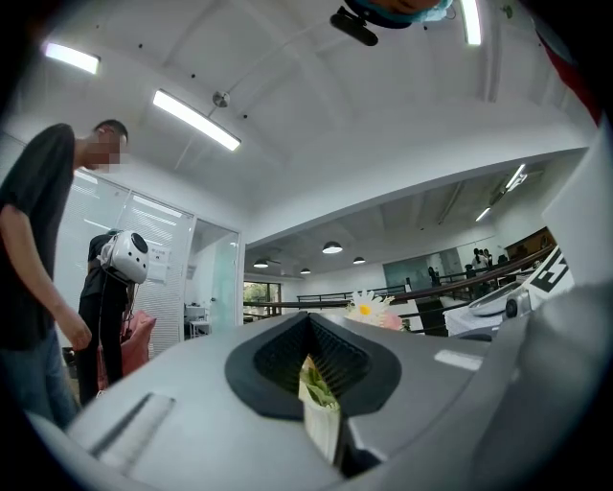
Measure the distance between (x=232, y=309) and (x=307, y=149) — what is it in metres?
3.395

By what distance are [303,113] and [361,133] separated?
3.340 ft

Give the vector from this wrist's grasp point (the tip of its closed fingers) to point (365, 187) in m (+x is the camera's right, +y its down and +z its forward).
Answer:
(0.783, -0.802, 1.671)

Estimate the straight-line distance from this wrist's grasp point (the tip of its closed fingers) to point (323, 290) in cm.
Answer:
708.9

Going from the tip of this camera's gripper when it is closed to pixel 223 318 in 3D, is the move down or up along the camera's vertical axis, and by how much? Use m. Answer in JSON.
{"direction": "down", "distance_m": 1.462}

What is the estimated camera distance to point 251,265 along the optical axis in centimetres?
532.5

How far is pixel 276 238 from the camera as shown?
8.857 feet

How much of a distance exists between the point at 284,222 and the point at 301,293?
5.366 m

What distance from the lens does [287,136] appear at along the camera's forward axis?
2.271 metres

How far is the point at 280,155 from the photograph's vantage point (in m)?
2.632

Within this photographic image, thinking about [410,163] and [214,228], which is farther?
[214,228]

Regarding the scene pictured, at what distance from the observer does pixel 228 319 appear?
241.2 centimetres

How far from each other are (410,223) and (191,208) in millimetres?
7216

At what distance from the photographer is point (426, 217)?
190.95 inches

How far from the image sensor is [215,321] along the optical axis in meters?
2.603

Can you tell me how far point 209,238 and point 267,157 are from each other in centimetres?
192.6

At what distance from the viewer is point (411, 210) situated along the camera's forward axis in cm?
452.5

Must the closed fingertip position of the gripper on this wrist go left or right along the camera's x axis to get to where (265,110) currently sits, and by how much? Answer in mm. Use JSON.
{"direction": "left", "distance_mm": 650}

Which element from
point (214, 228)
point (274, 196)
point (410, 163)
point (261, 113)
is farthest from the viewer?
point (274, 196)

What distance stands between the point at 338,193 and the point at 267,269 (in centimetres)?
476.8

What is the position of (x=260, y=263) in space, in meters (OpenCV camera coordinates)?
(-1.646, 0.705, 5.016)

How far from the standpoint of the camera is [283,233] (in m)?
2.535

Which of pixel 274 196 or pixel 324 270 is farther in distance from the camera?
pixel 324 270

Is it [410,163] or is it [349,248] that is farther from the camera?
[349,248]

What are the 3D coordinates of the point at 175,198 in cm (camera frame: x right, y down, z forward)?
(-213.6, -74.8, 184.1)

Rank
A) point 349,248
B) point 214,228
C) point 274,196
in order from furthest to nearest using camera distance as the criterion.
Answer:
point 349,248 > point 274,196 > point 214,228

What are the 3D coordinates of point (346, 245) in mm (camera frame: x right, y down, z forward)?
(1928, 70, 6799)
